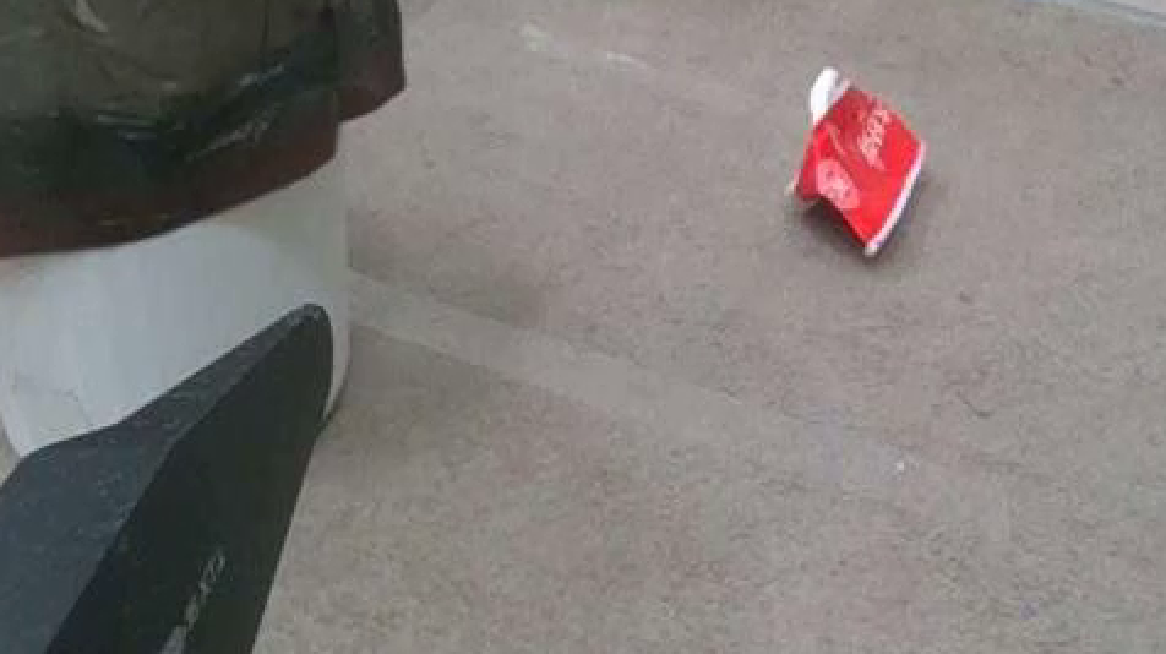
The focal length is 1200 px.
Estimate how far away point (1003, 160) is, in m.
1.078
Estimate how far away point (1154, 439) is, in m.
0.759
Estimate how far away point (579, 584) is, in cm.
62.5
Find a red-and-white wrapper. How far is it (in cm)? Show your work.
Pixel: (861, 167)
Endpoints: (824, 200), (886, 106)
Size in pixels = √((886 - 824)² + (200 - 106)²) = 113 px
Actual size ≈ 9.1 cm
Depth = focal length · actual size / size in pixels = 1200 · 9.1 / 113 = 96.6 cm
